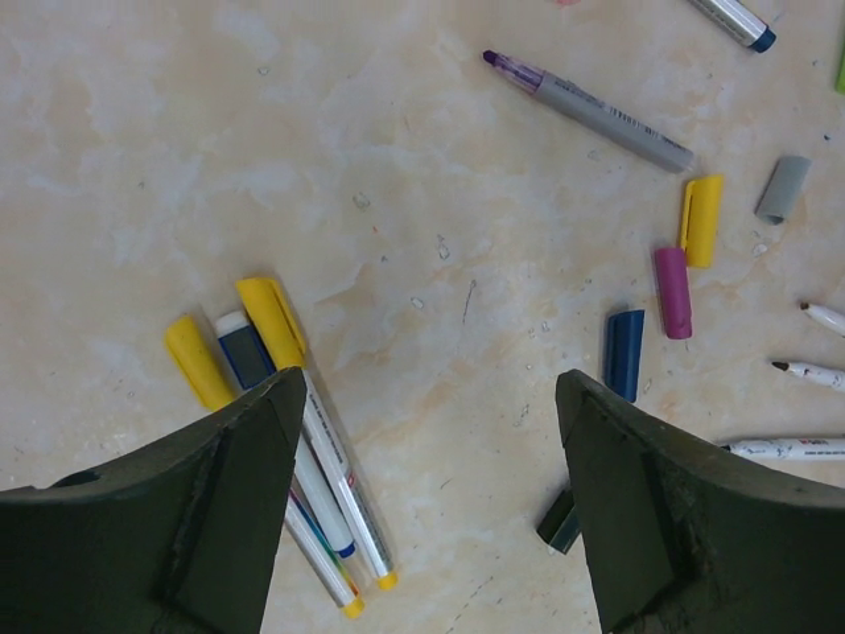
| lateral correction for the magenta cap near (670,260) | right |
| the yellow cap near (700,221) sideways distance from gripper (millimetres) | 119 right |
| sideways offset of the white-barrelled pen near (823,316) from fingertips (millimetres) | 188 right |
| the dark blue cap near (623,344) offset from gripper (L/R) (millimetres) | 84 right |
| the purple pen near (559,93) lateral offset from jaws (millimetres) | 51 right |
